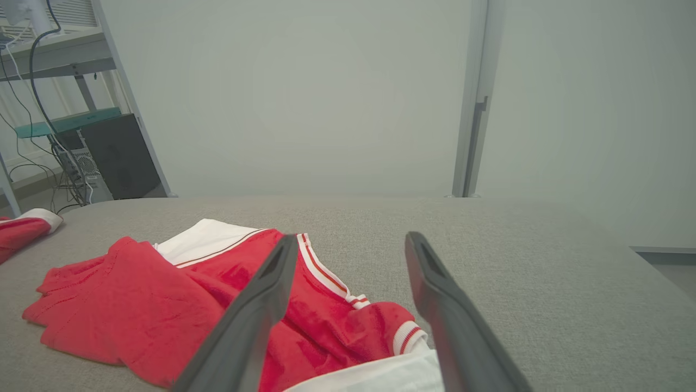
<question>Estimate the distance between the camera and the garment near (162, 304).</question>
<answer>about 247 mm</answer>
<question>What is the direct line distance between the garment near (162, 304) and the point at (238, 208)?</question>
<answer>about 265 mm</answer>
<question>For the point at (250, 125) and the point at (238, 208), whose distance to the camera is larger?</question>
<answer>the point at (250, 125)</answer>
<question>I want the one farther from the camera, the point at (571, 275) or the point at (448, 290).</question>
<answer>the point at (571, 275)</answer>
